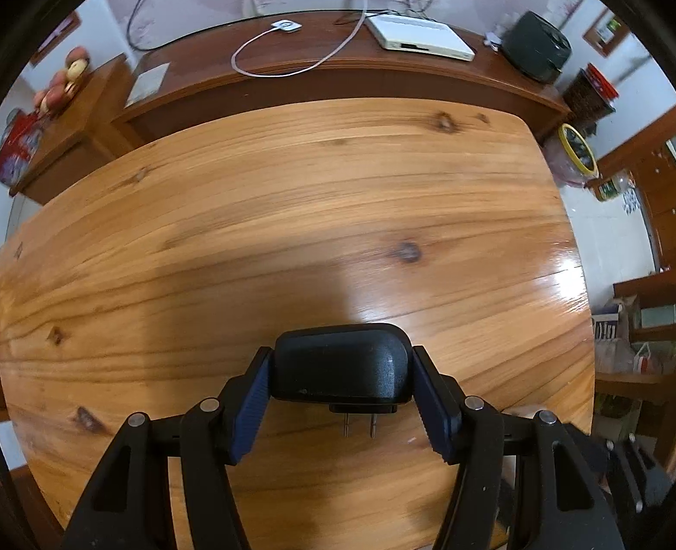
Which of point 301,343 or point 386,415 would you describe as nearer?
point 301,343

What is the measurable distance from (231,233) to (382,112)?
0.130 metres

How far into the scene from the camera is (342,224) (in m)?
0.142

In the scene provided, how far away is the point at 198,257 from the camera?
0.132 m

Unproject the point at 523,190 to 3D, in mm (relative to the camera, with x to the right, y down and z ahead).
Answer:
(142, -66, 161)

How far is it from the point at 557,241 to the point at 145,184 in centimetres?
30.7

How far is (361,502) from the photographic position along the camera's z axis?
4.46 inches

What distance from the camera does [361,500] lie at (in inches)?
4.47

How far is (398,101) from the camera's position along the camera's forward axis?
0.164m

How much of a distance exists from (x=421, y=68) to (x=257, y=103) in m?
0.485

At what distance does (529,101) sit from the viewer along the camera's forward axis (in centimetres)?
65.6

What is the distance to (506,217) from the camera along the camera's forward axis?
154 mm

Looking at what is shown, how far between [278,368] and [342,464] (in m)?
0.075

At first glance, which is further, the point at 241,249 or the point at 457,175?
the point at 457,175

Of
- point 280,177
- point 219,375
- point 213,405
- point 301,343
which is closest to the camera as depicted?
point 213,405

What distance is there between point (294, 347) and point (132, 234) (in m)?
0.131

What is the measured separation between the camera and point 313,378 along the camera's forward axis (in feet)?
0.304

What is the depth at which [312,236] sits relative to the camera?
0.139 metres

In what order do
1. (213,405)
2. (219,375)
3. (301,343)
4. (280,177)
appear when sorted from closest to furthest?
1. (213,405)
2. (301,343)
3. (219,375)
4. (280,177)

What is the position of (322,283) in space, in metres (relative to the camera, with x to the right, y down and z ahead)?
(-0.008, 0.004, 0.135)

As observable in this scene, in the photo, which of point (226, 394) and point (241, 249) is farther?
point (241, 249)

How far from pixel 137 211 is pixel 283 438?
163 mm

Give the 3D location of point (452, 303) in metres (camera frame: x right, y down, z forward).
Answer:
(0.064, 0.016, 0.139)
